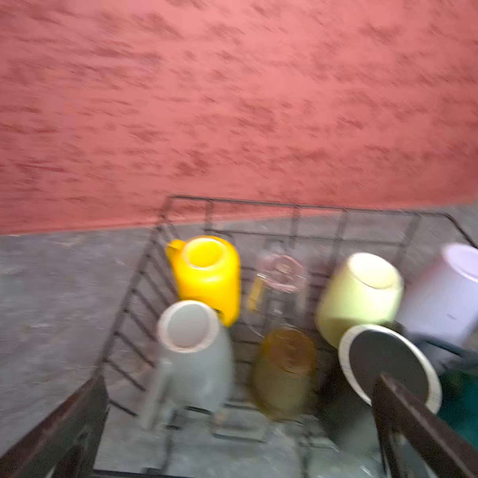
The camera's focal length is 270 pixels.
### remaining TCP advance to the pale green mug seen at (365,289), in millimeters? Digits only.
176

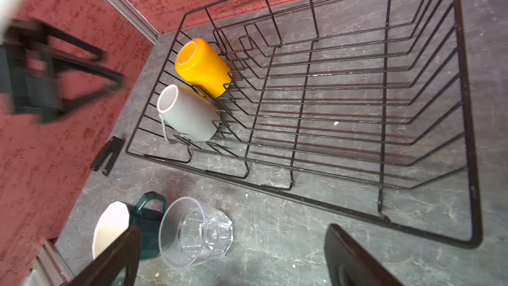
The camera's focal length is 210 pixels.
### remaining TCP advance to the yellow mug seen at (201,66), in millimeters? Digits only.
328

